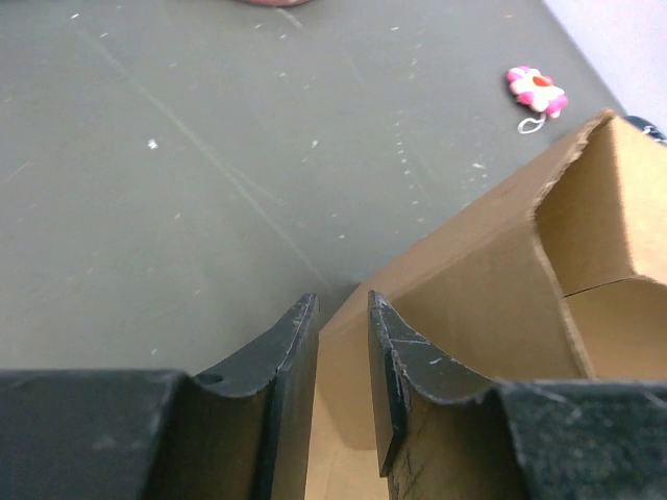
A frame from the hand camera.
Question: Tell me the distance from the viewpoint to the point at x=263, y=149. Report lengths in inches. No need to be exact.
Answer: It's roughly 11 inches from the lens.

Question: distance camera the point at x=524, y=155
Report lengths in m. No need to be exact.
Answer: It's 0.41 metres away.

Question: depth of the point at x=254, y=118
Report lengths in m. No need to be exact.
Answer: Looks like 0.29 metres.

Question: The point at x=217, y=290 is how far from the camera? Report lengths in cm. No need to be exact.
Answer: Roughly 24 centimetres.

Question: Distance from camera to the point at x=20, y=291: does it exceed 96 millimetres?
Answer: Yes

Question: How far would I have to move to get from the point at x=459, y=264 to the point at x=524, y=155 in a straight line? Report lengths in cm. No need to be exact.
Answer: Somewhere around 35 centimetres.

